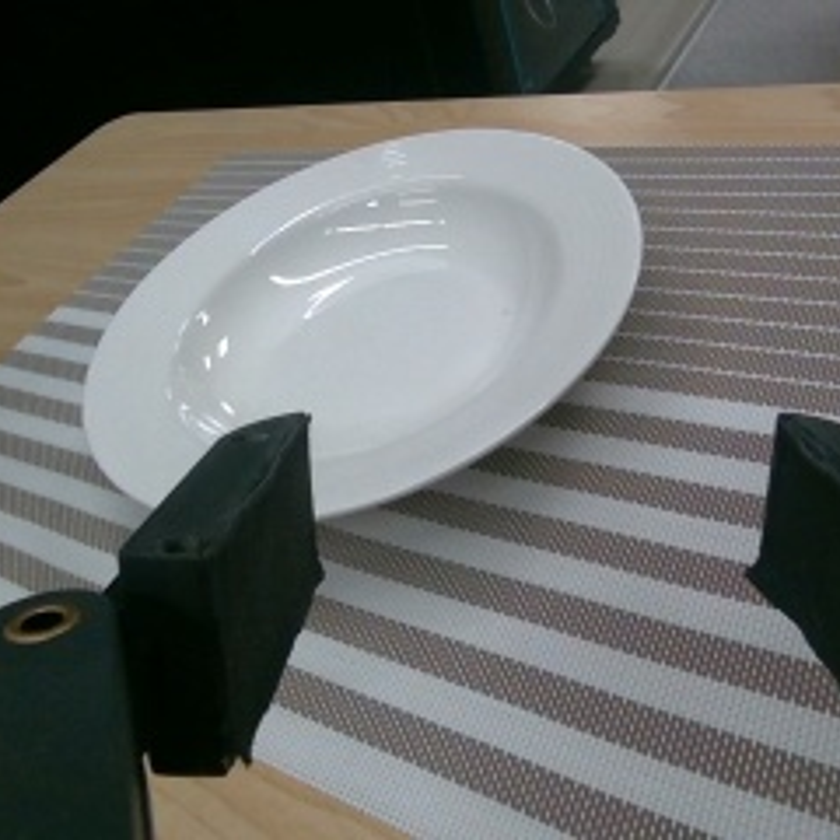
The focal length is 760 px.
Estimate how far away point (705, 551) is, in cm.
20.8
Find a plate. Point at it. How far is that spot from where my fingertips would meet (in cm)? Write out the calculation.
Where the fingertips would meet: at (538, 463), depth ≈ 11.2 cm
Plate: at (369, 316), depth ≈ 31.8 cm
Ahead = object depth − fingertip depth = 31.8 − 11.2 = 20.6 cm
Right of the fingertips ≈ -5.4 cm
Down from the fingertips ≈ -4.9 cm
Distance = √(ahead² + right² + down²) = √(20.6² + (-5.4)² + (-4.9)²) = 21.9 cm
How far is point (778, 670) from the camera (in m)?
0.182
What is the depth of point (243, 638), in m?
0.074
